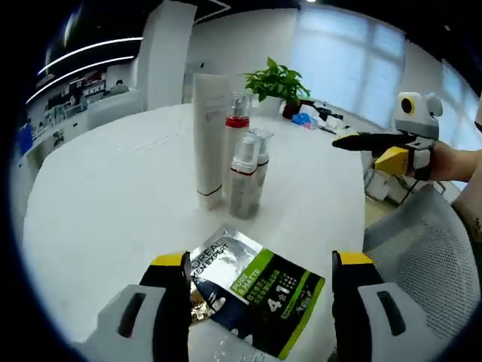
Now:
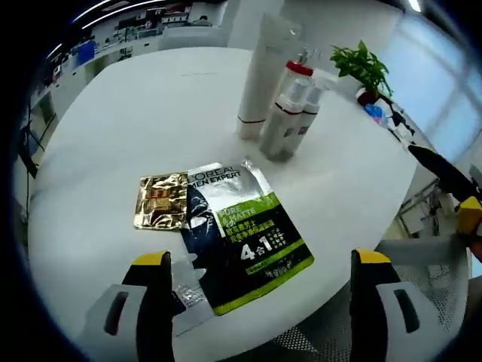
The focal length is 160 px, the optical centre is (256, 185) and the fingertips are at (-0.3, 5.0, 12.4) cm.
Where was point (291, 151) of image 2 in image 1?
[257, 202]
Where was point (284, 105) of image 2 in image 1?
[242, 169]
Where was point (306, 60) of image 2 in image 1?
[240, 110]
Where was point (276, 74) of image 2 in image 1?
[220, 138]
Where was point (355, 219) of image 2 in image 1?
[336, 228]
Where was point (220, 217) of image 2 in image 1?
[236, 290]
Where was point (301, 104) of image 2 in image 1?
[255, 160]
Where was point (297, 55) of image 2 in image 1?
[231, 109]
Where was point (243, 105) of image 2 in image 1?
[200, 180]
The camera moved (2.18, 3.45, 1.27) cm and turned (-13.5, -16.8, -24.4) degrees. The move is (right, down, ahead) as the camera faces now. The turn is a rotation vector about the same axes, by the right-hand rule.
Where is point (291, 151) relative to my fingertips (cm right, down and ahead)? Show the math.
Same point in image 1: (257, 202)
Lens distortion: too large to triangulate
Estimated depth ≈ 23.3 cm
Right of the camera ≈ 5.4 cm
Down from the camera ≈ -5.1 cm
From the fingertips = (right, down, depth) - fingertips = (5.4, -5.1, 23.3) - (-0.3, 5.0, 12.4) = (5.7, -10.1, 10.9) cm
Would closing now pinch that exact spot? no
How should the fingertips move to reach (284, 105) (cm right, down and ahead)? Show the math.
Same point in image 1: (242, 169)
Lens distortion: too large to triangulate
Estimated depth ≈ 15.9 cm
Right of the camera ≈ 3.1 cm
Down from the camera ≈ -8.8 cm
From the fingertips = (right, down, depth) - fingertips = (3.1, -8.8, 15.9) - (-0.3, 5.0, 12.4) = (3.4, -13.8, 3.5) cm
Would closing now pinch that exact spot? no
